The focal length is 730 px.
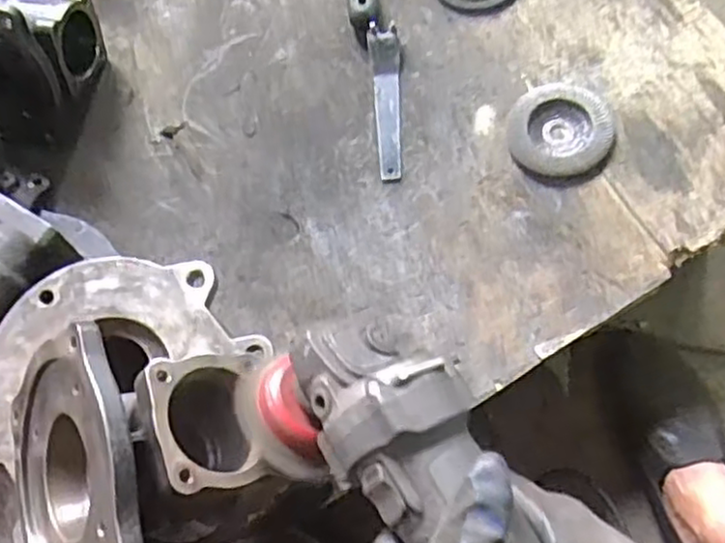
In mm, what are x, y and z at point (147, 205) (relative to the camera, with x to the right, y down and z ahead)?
(-210, -65, 708)

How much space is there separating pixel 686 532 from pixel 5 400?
584 mm

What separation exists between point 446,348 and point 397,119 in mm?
236

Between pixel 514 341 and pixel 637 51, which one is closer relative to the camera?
pixel 514 341

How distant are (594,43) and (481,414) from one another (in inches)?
15.61

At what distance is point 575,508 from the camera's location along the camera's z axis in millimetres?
352

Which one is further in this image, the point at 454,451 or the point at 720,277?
the point at 720,277

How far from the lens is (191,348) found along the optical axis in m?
0.50

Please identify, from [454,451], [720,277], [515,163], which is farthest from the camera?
[720,277]

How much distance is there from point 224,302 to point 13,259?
0.596 feet

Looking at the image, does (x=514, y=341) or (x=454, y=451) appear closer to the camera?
(x=454, y=451)

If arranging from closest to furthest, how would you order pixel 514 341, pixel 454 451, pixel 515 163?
pixel 454 451, pixel 514 341, pixel 515 163

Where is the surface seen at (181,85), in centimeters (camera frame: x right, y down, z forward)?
(-18.6, -19.1, 74.7)

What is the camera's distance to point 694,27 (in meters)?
0.72

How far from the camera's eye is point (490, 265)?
0.66m

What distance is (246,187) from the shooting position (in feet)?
2.33

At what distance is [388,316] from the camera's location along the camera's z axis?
65.7 cm

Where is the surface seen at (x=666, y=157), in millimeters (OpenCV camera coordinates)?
(282, -106, 673)

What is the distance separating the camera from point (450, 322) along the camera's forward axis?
2.122 feet

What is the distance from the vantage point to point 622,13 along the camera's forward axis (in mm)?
738

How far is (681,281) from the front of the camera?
0.80 m

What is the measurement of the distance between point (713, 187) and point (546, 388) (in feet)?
0.85

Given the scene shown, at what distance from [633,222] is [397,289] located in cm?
22.1
